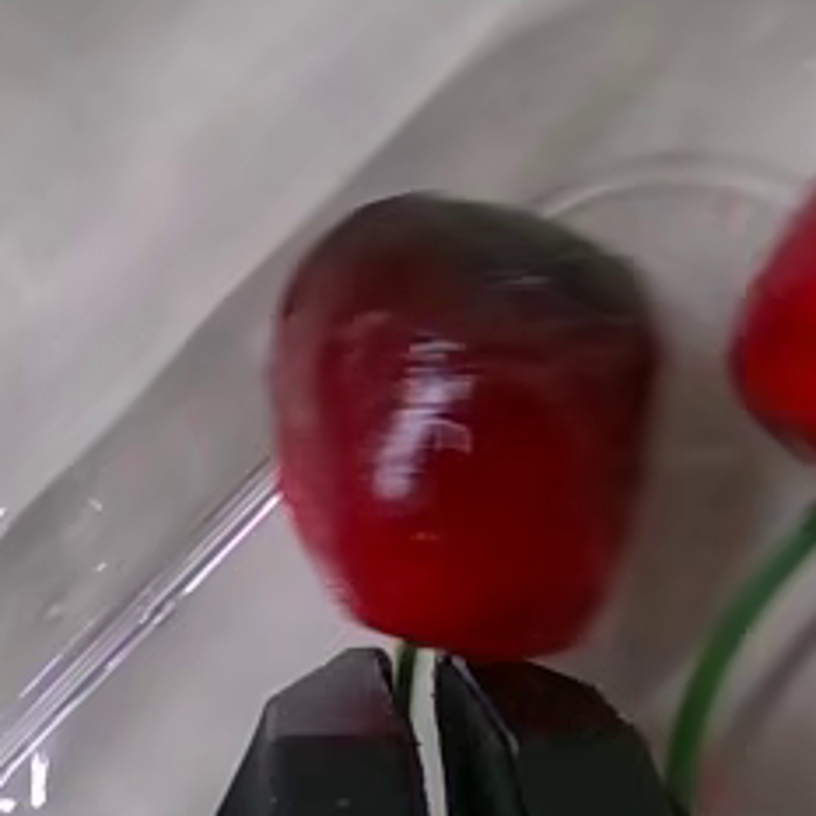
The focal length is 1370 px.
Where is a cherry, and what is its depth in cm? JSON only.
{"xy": [464, 351], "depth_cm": 8.7}
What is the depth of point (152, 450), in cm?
12.3
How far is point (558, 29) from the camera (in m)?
0.112
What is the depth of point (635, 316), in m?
0.094
